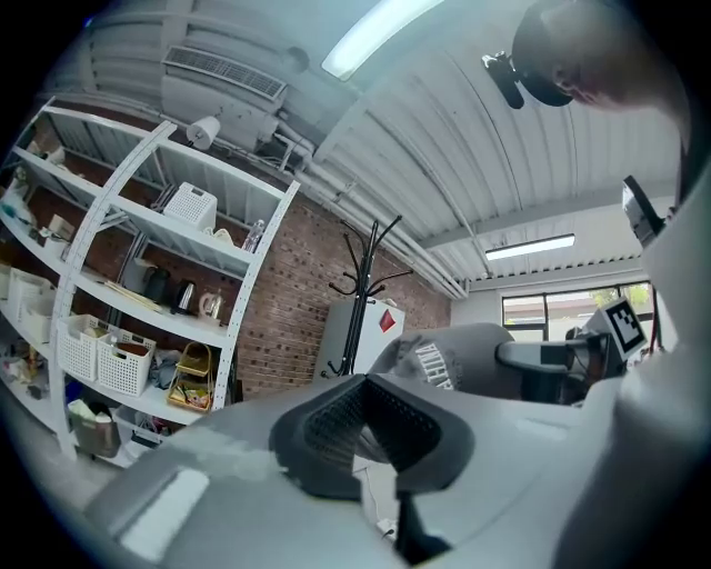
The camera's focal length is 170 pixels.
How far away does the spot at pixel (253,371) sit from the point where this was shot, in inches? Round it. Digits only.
46
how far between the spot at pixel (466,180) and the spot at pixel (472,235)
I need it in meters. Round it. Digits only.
0.68
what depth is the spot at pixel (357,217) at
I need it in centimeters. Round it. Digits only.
177
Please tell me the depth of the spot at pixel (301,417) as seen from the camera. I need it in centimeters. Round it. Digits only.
6
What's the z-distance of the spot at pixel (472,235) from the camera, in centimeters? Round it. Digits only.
178
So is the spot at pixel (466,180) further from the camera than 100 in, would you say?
nope
